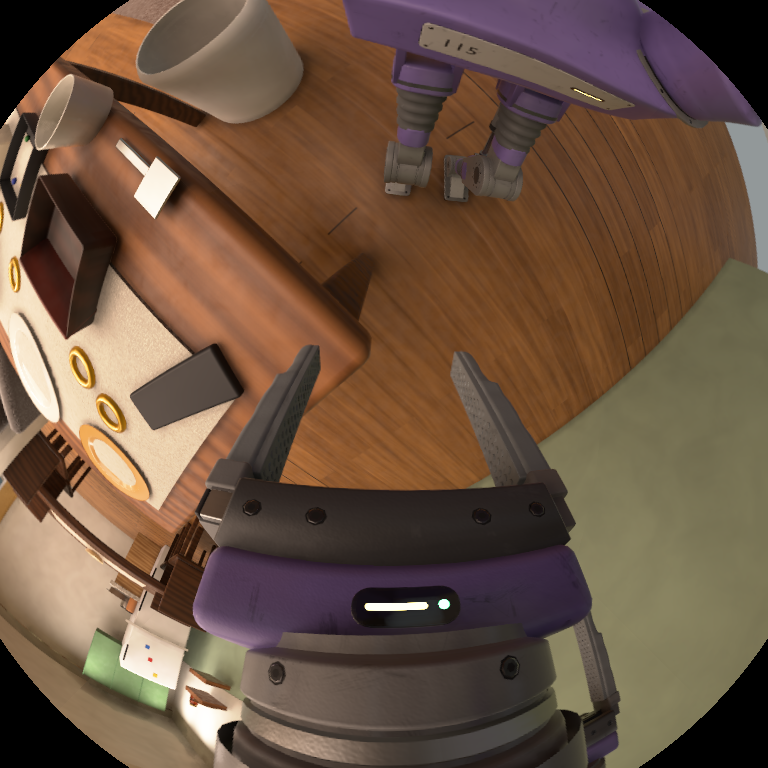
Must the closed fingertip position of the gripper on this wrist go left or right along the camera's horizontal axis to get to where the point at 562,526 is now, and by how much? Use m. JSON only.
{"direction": "right", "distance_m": 0.041}

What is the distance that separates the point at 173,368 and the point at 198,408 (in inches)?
2.06

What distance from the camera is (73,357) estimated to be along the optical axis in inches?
8.62

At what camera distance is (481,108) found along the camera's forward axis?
0.603 meters

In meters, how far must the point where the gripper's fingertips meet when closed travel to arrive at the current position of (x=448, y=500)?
0.116

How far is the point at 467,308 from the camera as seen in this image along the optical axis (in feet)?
3.327

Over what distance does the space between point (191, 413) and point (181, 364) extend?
0.062 m

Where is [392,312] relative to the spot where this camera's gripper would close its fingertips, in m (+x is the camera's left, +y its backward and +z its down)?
(-0.030, -0.859, -0.256)

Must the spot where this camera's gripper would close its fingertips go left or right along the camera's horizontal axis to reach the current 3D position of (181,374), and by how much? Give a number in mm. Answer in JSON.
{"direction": "left", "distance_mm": 212}

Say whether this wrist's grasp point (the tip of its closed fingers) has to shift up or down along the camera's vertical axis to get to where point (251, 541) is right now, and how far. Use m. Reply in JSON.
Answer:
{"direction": "down", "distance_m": 0.047}

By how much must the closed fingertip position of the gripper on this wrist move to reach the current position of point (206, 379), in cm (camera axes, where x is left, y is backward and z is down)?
(17.9, -7.1, 1.0)

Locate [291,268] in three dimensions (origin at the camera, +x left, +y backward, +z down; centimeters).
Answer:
(8.0, -21.8, -10.0)

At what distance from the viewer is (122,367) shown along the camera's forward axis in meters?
0.238

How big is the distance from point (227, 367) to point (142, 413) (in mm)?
172

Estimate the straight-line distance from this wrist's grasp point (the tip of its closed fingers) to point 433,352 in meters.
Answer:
0.970

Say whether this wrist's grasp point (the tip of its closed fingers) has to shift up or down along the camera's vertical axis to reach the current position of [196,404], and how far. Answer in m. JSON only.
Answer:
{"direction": "down", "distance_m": 0.037}

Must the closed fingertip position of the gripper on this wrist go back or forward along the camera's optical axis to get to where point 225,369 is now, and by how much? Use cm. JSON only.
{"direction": "forward", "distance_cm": 6.9}

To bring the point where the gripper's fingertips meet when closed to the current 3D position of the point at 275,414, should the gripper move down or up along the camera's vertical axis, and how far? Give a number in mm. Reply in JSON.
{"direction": "down", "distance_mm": 26}

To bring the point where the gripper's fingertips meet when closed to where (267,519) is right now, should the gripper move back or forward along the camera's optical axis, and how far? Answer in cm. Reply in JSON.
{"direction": "back", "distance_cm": 11.6}

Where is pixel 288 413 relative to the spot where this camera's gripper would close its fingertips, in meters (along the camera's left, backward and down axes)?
(0.040, 0.062, 0.026)
